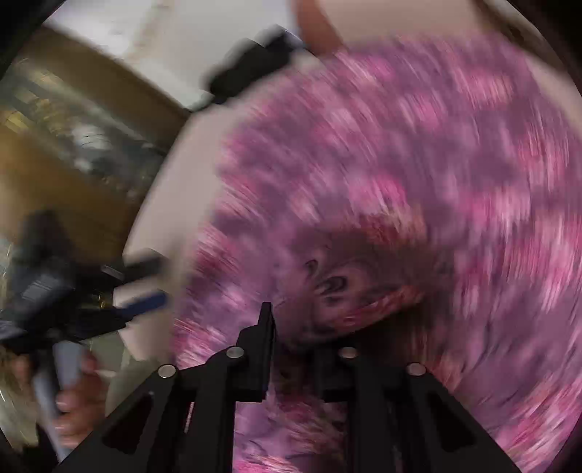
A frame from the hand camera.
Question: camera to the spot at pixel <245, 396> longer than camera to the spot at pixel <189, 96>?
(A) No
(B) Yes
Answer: A

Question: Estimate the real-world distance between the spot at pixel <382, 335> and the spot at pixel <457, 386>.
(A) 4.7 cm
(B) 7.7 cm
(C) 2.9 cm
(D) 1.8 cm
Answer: A

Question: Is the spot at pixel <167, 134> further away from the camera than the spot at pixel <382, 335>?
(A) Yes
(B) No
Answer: A

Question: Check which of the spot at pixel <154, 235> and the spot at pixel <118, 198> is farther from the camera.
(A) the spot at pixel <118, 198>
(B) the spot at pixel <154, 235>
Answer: A

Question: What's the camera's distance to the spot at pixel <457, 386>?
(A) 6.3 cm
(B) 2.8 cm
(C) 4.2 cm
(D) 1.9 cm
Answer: A

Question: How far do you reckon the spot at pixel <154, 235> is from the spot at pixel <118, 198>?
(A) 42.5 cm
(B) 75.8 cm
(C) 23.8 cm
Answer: B

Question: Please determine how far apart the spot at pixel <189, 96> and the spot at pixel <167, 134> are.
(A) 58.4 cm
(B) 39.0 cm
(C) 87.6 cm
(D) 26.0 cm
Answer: D

